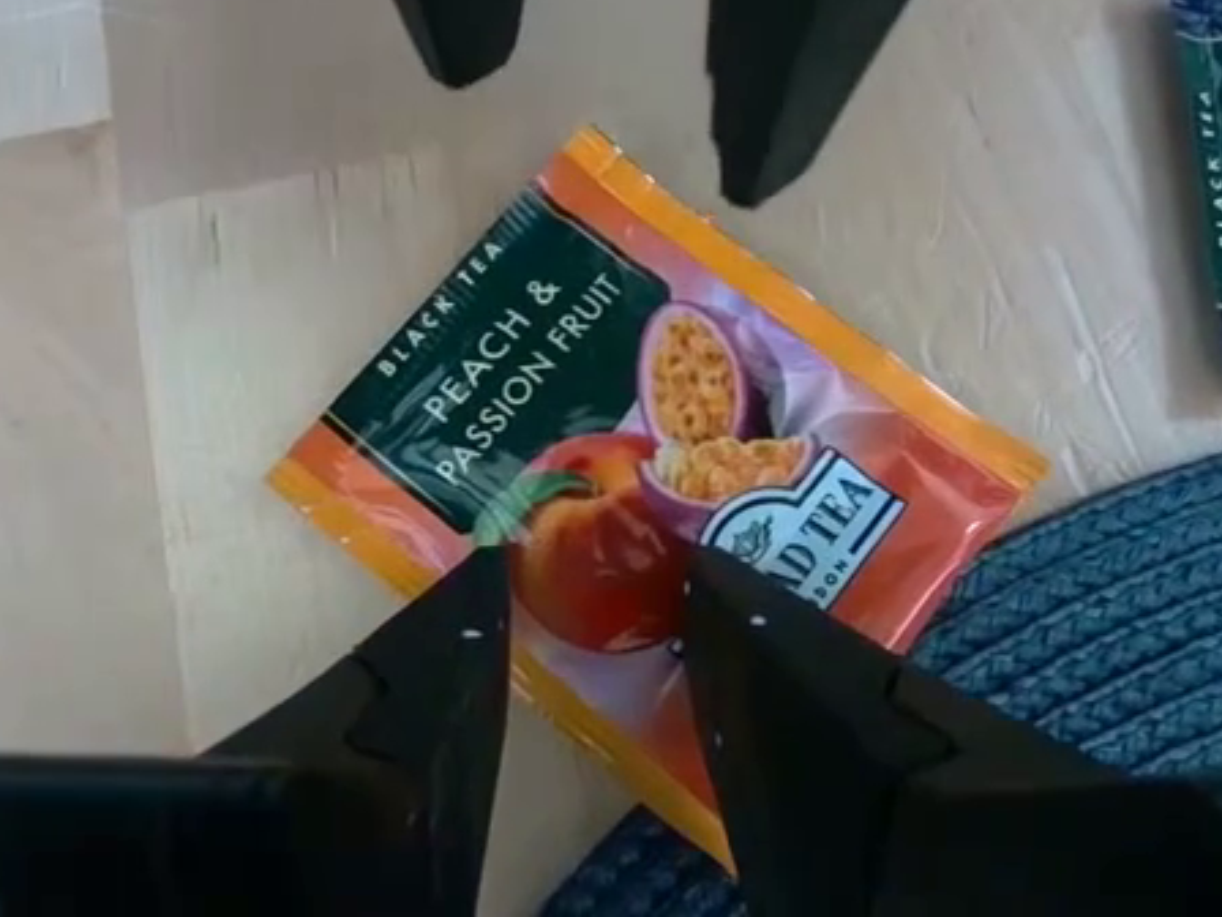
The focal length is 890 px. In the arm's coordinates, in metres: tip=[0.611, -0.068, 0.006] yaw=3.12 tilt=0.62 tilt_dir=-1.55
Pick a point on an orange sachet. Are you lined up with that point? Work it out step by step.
Orange sachet: at (565, 519)
Where the gripper would land if lowered straight down: (599, 588)
Gap right in the image ≈ -0.004 m
Gap up in the image ≈ 0.008 m
Image right, in the arm's axes = (cos(yaw), sin(yaw)) = (cos(3.12), sin(3.12)) = (-1.000, 0.022)
Image up, in the arm's axes = (-sin(yaw), cos(yaw)) = (-0.022, -1.000)
Move = gap right × image right + gap up × image up = -0.004 × (-1.000, 0.022) + 0.008 × (-0.022, -1.000) = (0.004, -0.008) m
Goal = tip + move = (0.611, -0.068) + (0.004, -0.008) = (0.615, -0.076) m
Length of the move = √(0.004² + (-0.008)²) = 0.009 m
Lined up (within 0.02 m)? 0.009 < 0.02, so yes
